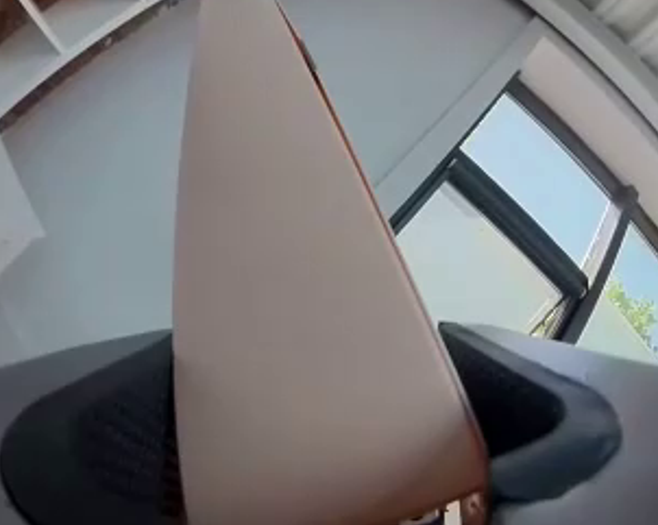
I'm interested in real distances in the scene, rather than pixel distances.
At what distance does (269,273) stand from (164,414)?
0.189 ft

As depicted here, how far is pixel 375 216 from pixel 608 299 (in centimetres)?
193.0

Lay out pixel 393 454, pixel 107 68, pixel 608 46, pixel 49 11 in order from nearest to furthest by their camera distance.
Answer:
pixel 393 454
pixel 49 11
pixel 107 68
pixel 608 46

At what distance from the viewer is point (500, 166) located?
1.407 m

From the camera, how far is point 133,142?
883 millimetres

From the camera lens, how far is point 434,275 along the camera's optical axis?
1.303m

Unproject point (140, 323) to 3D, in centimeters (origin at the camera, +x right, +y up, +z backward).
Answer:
(-51.0, -18.7, -85.7)

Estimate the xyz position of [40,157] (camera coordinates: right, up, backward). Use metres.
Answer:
(-0.959, 0.286, -0.841)

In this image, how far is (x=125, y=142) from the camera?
2.890 feet

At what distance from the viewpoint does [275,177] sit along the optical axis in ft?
0.384

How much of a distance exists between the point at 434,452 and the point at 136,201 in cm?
101.3

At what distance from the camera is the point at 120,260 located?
861 mm

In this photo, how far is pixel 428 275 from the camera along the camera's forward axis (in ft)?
4.268

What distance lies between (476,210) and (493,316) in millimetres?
454

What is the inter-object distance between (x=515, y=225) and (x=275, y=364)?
1417 mm

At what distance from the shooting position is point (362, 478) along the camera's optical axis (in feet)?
0.262

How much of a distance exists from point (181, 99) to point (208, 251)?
104.1 cm

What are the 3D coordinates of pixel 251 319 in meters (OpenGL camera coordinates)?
(-0.024, -0.018, -0.103)

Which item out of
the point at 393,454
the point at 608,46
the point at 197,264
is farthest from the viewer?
the point at 608,46

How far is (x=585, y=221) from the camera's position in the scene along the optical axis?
1449mm

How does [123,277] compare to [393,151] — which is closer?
[123,277]

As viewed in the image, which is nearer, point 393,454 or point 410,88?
point 393,454

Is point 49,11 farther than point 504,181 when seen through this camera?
No
